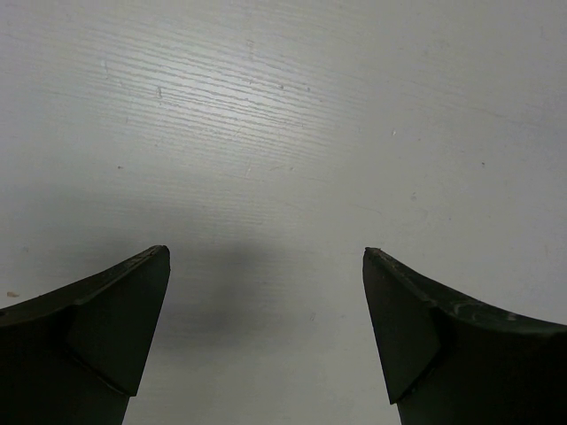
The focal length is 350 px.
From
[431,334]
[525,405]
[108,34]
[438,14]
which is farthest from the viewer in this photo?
[438,14]

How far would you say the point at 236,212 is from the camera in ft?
0.783

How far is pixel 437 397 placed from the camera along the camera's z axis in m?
0.080

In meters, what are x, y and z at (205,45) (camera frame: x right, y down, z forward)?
(-0.045, -0.107, 0.216)

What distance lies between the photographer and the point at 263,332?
25.8cm

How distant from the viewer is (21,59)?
19.3 centimetres

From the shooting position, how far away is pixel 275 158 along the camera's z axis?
0.786 ft

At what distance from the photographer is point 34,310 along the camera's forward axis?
0.079m

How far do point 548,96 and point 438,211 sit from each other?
14.0 cm

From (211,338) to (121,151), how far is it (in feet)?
0.462

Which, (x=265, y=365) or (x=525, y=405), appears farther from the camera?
(x=265, y=365)

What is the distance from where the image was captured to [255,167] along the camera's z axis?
0.237 m

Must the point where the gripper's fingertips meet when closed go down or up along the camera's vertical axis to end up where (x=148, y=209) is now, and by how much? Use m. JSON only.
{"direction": "up", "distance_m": 0.021}

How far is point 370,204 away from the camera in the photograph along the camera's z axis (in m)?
0.264

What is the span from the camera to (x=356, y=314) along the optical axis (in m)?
0.276

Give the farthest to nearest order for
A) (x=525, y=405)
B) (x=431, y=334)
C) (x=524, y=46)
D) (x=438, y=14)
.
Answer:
(x=524, y=46) > (x=438, y=14) > (x=431, y=334) > (x=525, y=405)

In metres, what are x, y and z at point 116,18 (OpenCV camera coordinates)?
(-0.094, -0.116, 0.202)

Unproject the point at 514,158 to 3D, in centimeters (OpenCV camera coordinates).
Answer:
(20.2, -4.8, 29.2)

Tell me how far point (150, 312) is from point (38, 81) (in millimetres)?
159

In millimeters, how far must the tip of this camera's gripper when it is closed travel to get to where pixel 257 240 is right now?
96

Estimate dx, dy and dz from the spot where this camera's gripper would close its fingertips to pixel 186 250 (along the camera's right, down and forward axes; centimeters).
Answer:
(-5.5, 0.6, 8.4)

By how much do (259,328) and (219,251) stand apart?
6.7 centimetres

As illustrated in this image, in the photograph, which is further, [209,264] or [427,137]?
[427,137]

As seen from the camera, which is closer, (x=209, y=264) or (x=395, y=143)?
(x=209, y=264)

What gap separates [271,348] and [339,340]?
0.184 ft

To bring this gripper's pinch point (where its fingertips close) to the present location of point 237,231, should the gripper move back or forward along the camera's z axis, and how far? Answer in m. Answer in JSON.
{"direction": "forward", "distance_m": 0.091}
